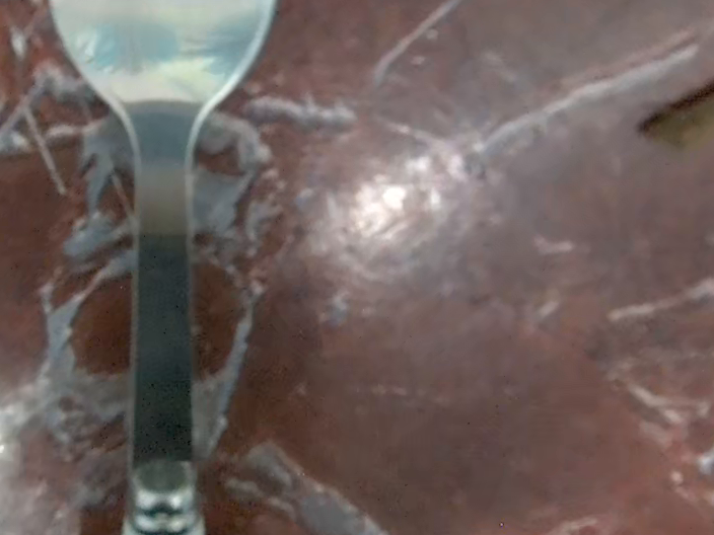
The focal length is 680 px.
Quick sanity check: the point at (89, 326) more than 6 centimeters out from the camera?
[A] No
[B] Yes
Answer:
[B] Yes
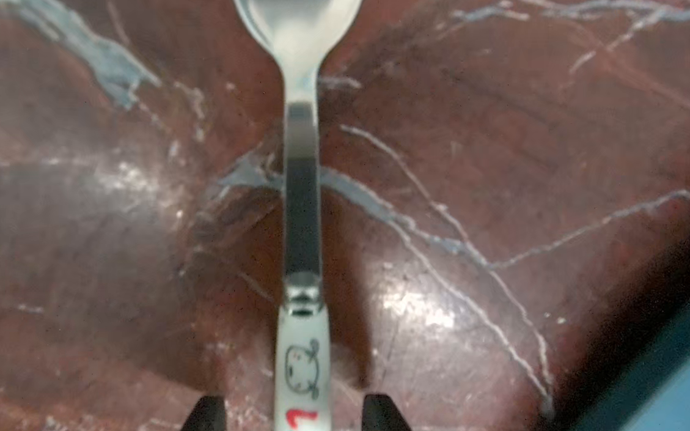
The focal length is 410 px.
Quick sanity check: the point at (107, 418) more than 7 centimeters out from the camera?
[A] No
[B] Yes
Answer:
[B] Yes
